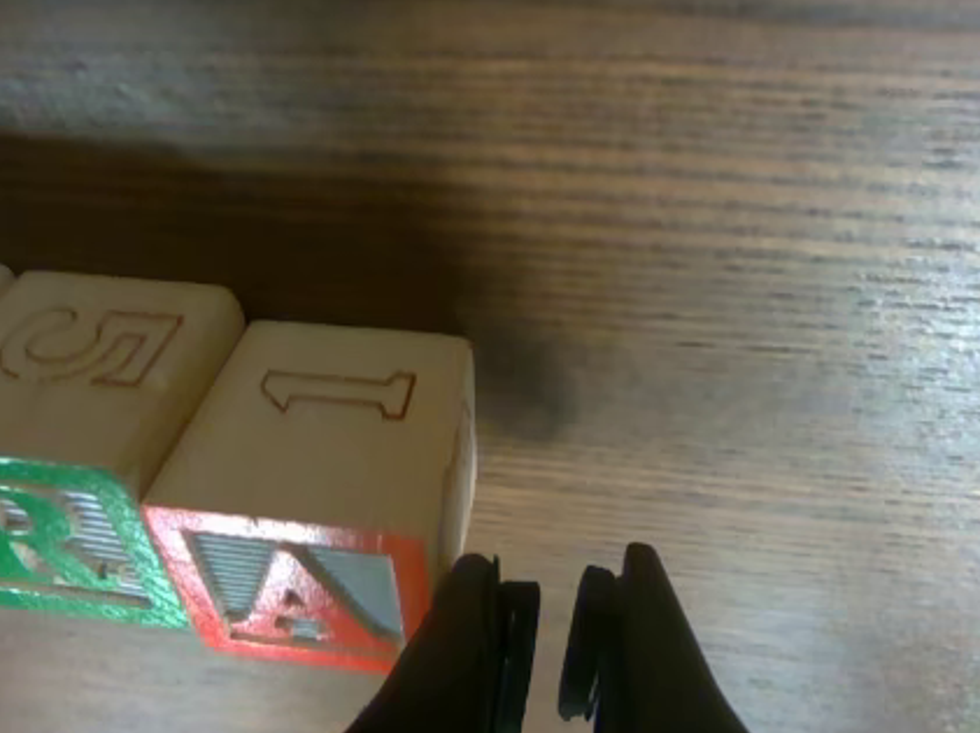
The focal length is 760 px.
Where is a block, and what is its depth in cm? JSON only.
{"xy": [12, 452], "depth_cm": 7.4}
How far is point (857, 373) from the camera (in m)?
0.094
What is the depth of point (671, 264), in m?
0.087
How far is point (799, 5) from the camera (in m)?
0.068
